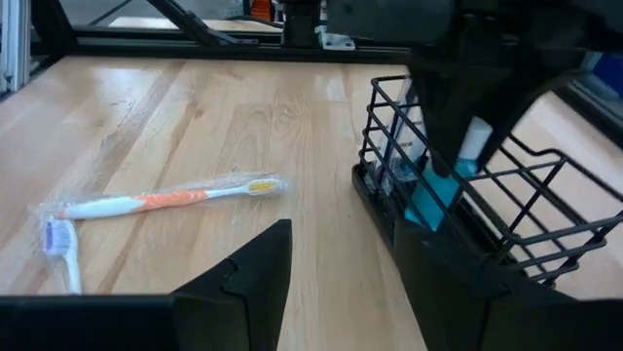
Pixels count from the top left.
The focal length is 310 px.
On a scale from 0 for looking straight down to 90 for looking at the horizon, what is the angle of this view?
~47°
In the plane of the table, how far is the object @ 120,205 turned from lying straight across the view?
~13°
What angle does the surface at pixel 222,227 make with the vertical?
~90°
